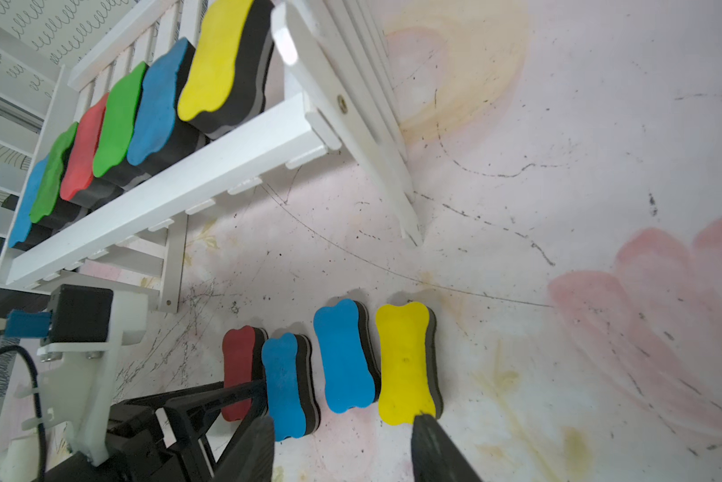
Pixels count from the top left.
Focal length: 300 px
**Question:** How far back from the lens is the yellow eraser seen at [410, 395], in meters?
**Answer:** About 0.185 meters.

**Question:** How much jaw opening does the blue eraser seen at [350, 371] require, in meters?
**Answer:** 0.037 meters wide.

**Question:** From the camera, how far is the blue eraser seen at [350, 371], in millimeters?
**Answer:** 208 millimeters or so.

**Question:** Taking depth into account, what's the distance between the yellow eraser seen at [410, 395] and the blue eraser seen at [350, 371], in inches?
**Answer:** They're about 1.7 inches apart.

